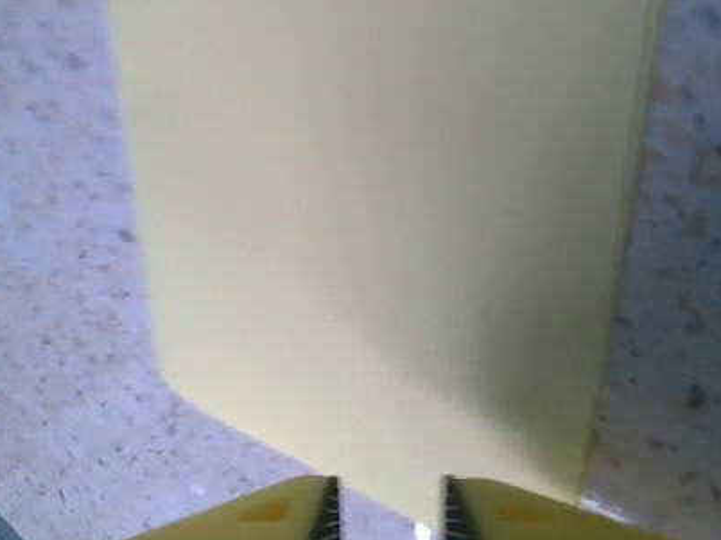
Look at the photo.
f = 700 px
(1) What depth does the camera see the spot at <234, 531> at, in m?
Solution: 0.074 m, roughly.
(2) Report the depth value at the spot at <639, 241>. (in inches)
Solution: The depth is 3.0 in.
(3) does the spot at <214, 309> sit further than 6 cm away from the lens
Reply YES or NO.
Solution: YES
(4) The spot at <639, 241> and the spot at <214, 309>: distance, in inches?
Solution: Looks like 3.4 in.
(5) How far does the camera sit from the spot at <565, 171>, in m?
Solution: About 0.080 m from the camera.
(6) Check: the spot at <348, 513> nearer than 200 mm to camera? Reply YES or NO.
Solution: YES
